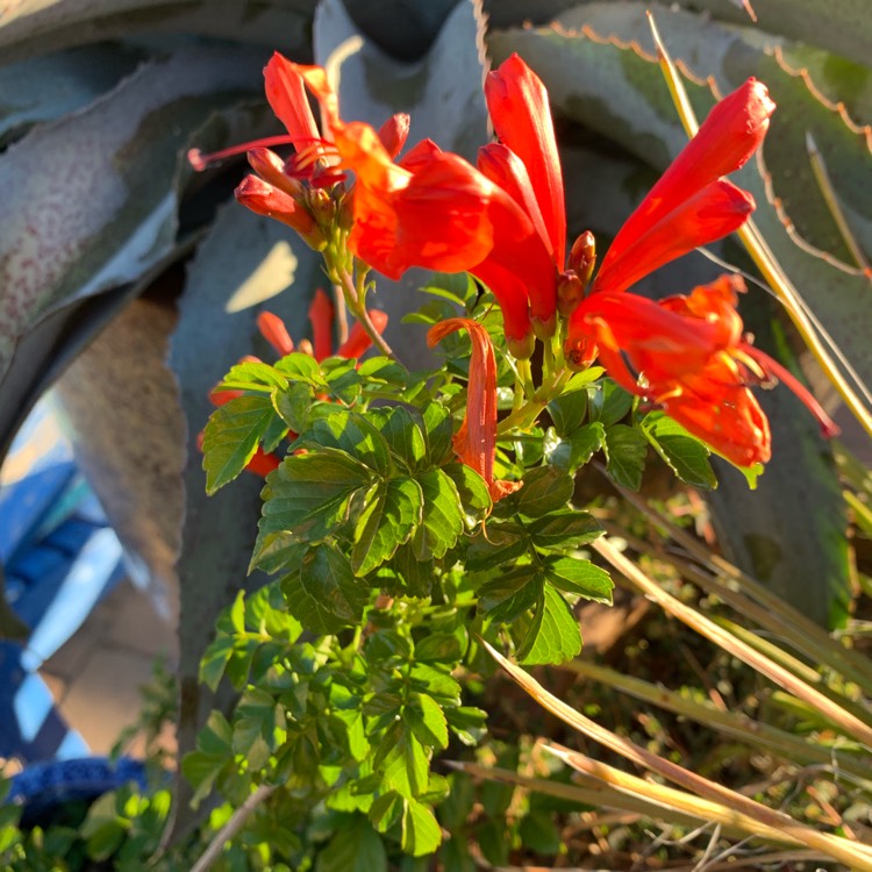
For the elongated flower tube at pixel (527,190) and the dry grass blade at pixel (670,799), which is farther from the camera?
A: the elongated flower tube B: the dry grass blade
B: the dry grass blade
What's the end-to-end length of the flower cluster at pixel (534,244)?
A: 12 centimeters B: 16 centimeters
A: 12 centimeters
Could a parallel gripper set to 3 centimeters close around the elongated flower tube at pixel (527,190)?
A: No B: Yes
B: Yes
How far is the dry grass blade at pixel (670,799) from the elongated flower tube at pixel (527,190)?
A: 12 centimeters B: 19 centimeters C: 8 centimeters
A: 12 centimeters
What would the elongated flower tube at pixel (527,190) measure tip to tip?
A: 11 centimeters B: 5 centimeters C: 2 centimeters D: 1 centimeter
B: 5 centimeters
